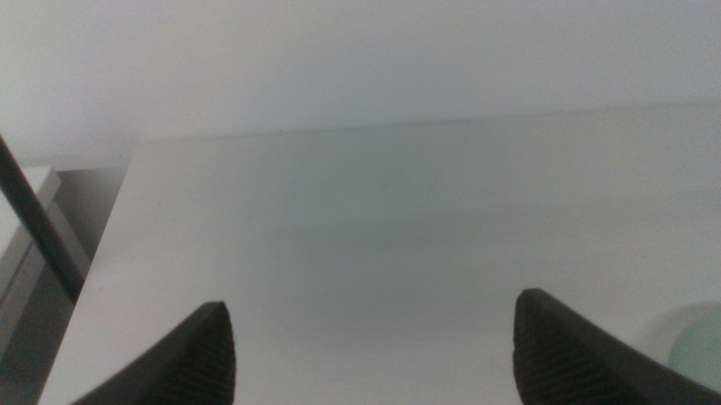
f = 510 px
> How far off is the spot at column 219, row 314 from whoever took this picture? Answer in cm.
approximately 11 cm
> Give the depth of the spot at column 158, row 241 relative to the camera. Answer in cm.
approximately 50 cm
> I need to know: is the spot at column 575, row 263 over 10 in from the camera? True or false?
true
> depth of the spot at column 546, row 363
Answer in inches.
approximately 4 in
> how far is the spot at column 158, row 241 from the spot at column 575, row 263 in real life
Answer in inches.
approximately 16 in
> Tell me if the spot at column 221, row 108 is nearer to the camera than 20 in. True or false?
false
